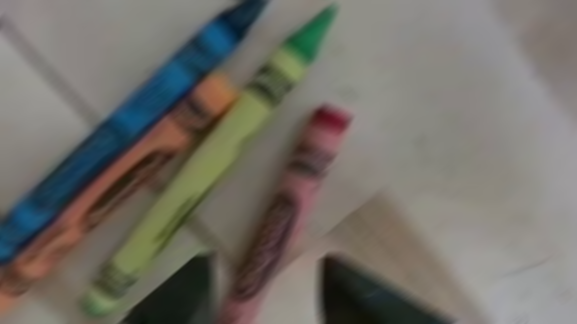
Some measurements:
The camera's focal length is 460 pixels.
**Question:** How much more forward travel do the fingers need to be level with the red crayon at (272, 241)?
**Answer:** 1.0 cm

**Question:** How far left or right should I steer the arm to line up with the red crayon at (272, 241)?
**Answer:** left by 0.1 cm

